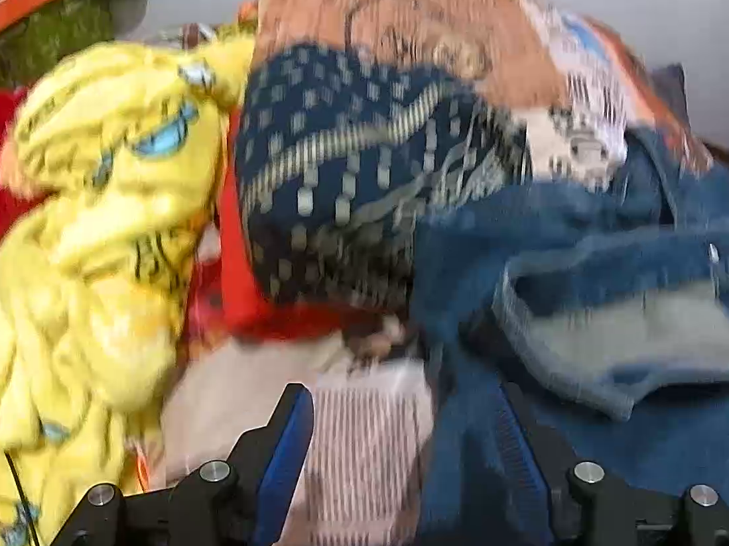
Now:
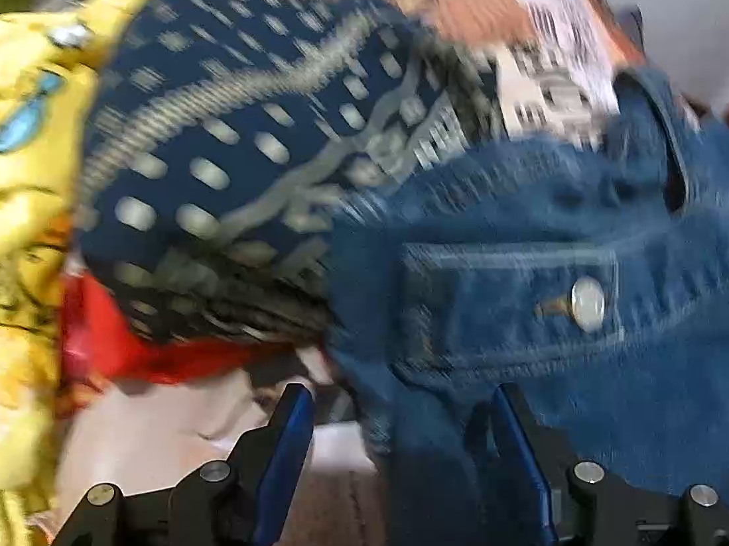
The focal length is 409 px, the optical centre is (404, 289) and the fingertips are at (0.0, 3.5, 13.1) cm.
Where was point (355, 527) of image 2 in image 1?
[412, 443]
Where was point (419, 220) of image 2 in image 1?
[473, 228]
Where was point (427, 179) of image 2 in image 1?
[477, 203]
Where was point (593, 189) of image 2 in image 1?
[595, 216]
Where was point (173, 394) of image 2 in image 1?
[279, 351]
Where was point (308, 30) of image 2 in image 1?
[395, 96]
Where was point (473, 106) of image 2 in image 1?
[510, 158]
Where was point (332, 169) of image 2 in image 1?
[418, 191]
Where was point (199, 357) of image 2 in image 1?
[307, 321]
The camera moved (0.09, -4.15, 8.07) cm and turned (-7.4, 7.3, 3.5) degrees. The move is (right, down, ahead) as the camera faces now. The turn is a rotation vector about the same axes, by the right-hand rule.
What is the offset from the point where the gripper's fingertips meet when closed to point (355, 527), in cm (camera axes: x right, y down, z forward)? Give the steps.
In image 1: (412, 443)
Lens distortion: too large to triangulate
Estimated depth ~ 15.1 cm
Right of the camera ~ -2.1 cm
Down from the camera ~ 10.1 cm
Offset = (right, down, depth) - fingertips = (-2.1, 10.1, 15.1) - (0.0, 3.5, 13.1) = (-2.1, 6.6, 2.0) cm
Between the fingers? no
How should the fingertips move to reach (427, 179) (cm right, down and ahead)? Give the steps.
In image 1: (477, 203)
Lens distortion: too large to triangulate
Estimated depth ~ 14.6 cm
Right of the camera = (x - centre x) * depth / focal length = (427 - 404) * 14.6 / 409 = 0.8 cm
Down from the camera = (y - centre y) * depth / focal length = (179 - 289) * 14.6 / 409 = -3.9 cm
Offset = (right, down, depth) - fingertips = (0.8, -3.9, 14.6) - (0.0, 3.5, 13.1) = (0.8, -7.4, 1.5) cm
Between the fingers? no
